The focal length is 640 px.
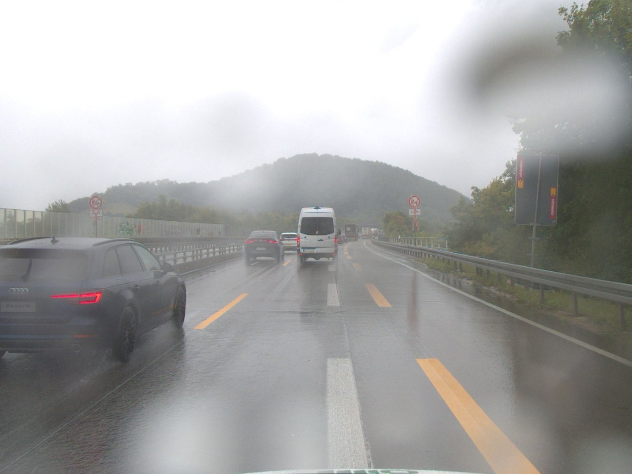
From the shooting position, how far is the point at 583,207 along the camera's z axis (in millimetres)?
22717

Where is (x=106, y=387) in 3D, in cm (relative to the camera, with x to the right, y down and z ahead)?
(-206, 141, 634)

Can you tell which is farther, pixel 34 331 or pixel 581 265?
pixel 581 265

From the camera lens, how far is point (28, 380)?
6142mm

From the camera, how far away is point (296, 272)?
29785 millimetres

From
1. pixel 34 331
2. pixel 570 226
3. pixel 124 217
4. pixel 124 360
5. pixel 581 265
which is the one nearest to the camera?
pixel 34 331

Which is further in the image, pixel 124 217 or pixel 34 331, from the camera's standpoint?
pixel 124 217

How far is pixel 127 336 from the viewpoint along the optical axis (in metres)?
6.44

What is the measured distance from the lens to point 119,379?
6751 mm

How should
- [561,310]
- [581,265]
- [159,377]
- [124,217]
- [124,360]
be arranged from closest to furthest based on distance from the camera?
[159,377], [124,360], [561,310], [581,265], [124,217]

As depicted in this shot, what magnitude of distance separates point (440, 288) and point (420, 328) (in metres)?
2.57

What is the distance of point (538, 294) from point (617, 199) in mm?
6320

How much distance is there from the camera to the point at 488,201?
1825 inches

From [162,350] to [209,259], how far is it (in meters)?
20.2

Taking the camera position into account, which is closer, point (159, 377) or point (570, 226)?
point (159, 377)

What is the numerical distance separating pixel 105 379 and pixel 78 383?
253mm

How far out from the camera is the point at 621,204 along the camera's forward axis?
19499 millimetres

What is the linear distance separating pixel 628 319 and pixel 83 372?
28.4ft

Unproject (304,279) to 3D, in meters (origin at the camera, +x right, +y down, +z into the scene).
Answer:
(-0.54, 1.87, 29.75)

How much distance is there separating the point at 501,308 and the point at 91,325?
379 inches

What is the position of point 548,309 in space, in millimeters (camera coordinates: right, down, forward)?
(4988, 1475, 13587)

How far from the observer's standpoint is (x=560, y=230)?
22.6 metres

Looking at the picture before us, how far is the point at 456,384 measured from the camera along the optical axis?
667 centimetres
